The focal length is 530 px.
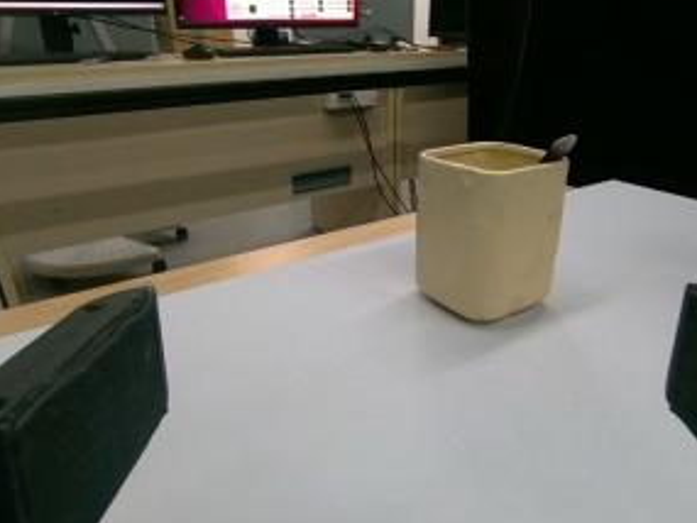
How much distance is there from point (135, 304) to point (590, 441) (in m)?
0.250

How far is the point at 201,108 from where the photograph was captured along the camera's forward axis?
4.640ft

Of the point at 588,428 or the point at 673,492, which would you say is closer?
the point at 673,492

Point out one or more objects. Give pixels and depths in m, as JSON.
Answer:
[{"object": "wooden bench", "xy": [206, 152], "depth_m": 1.465}, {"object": "cup", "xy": [490, 228], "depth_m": 0.334}]

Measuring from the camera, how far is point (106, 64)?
4.393ft

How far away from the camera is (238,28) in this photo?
1755 mm

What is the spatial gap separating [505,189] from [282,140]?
4.302 feet

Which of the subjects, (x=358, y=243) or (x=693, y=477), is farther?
(x=358, y=243)

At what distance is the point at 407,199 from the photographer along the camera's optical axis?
6.184 ft

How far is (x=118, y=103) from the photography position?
40.51 inches

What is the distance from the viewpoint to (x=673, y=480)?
0.776 feet

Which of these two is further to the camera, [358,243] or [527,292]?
[358,243]

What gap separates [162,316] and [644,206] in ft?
1.743

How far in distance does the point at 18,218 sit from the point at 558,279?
1300 mm

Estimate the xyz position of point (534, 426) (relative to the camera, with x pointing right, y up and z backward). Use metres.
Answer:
(0.097, -0.086, -0.272)

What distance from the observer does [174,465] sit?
0.255m

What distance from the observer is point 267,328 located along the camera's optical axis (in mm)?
374

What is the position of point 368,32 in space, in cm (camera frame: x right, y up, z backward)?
(7.0, 81.4, -190.4)
